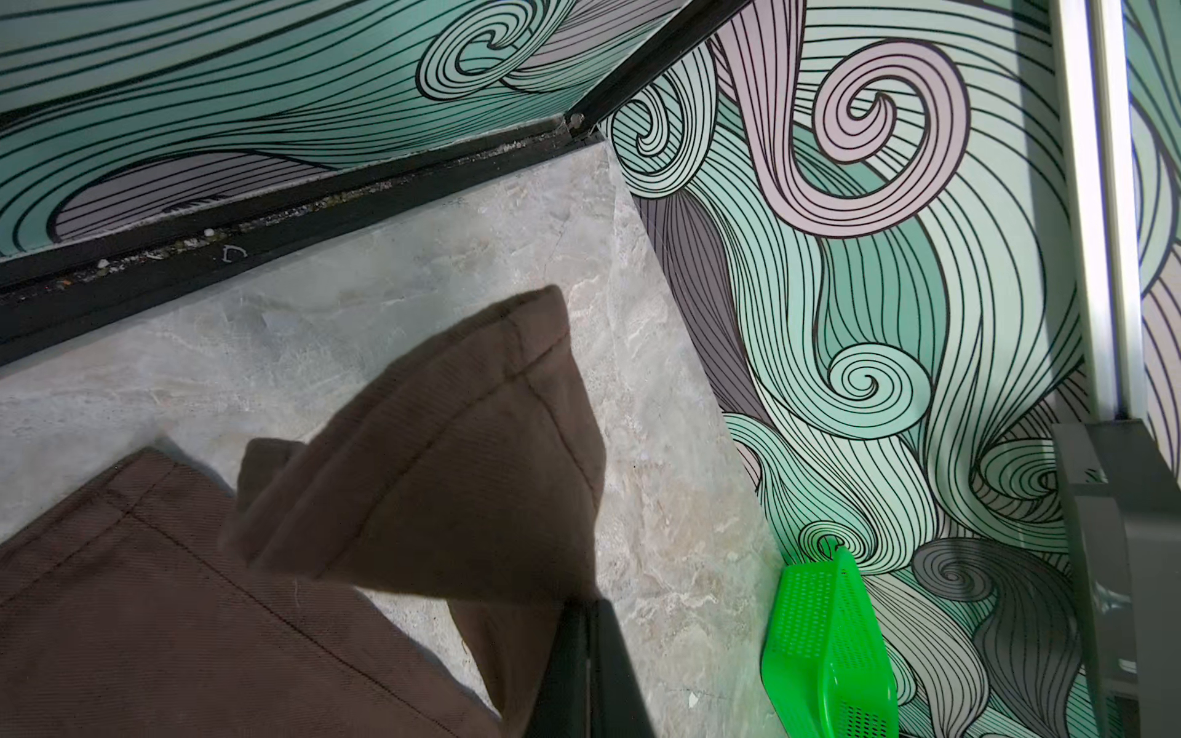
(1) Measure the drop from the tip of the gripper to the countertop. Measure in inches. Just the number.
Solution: 8
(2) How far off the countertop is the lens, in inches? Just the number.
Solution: 11
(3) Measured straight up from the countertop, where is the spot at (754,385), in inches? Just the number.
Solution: 2
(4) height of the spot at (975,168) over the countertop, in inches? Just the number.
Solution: 12
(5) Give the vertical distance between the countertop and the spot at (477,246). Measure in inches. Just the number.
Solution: 0
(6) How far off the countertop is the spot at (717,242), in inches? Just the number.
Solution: 3
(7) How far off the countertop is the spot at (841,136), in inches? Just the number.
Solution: 9
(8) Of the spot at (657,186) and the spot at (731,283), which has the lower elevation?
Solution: spot at (657,186)
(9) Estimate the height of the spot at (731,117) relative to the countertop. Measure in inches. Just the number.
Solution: 5
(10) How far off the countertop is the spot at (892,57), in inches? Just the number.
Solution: 11
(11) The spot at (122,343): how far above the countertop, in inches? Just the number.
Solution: 0
